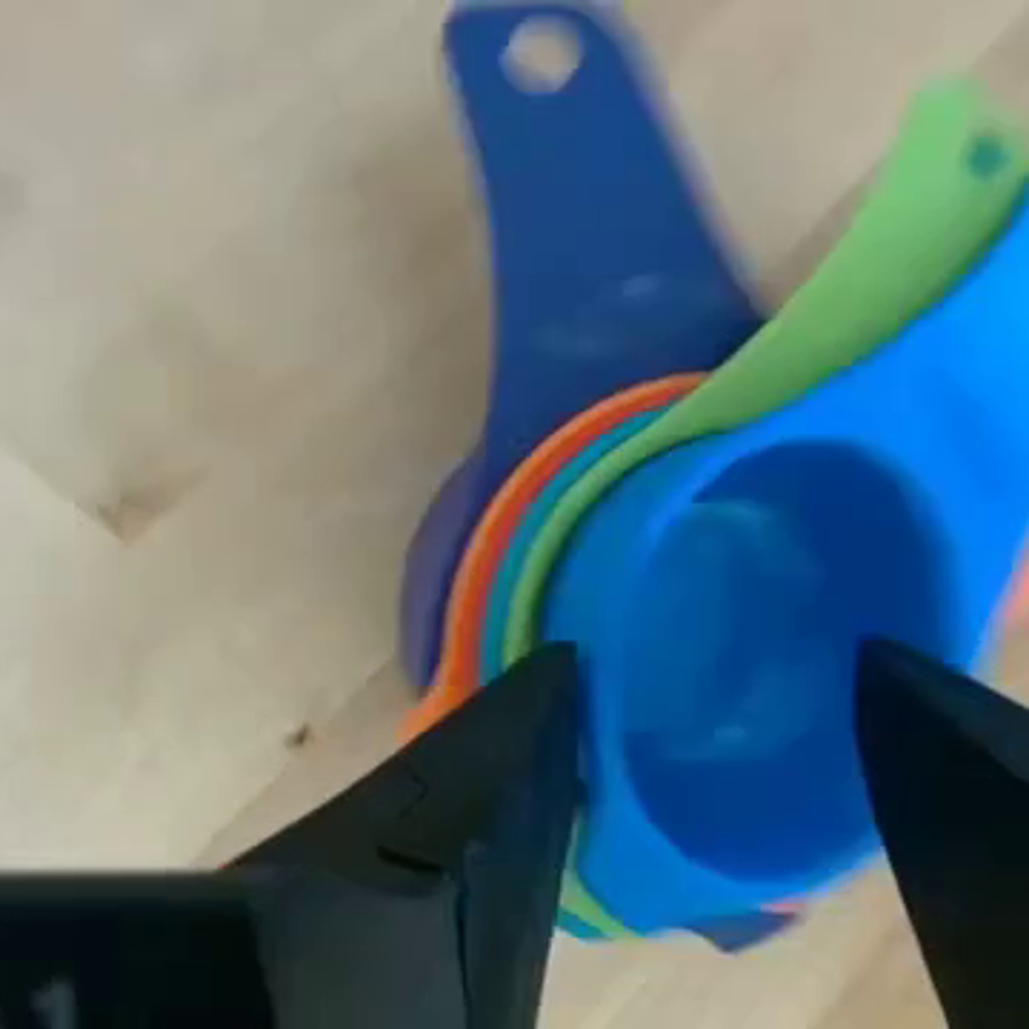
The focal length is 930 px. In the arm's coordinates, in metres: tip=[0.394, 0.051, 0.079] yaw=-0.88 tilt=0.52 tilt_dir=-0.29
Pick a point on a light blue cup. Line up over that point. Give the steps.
Light blue cup: pixel (767, 630)
Spot straight below the gripper: (640, 653)
Gap right in the image ≈ 0.019 m
Gap up in the image ≈ 0.003 m
Image right, in the arm's axes = (cos(yaw), sin(yaw)) = (cos(-0.88), sin(-0.88)) = (0.637, -0.771)
Image up, in the arm's axes = (-sin(yaw), cos(yaw)) = (0.771, 0.637)
Move = gap right × image right + gap up × image up = 0.019 × (0.637, -0.771) + 0.003 × (0.771, 0.637) = (0.014, -0.013) m
Target = tip + move = (0.394, 0.051) + (0.014, -0.013) = (0.408, 0.038) m
Distance to move = √(0.014² + (-0.013)²) = 0.019 m
Lined up to begin with (within 0.02 m)? 0.019 < 0.02, so yes
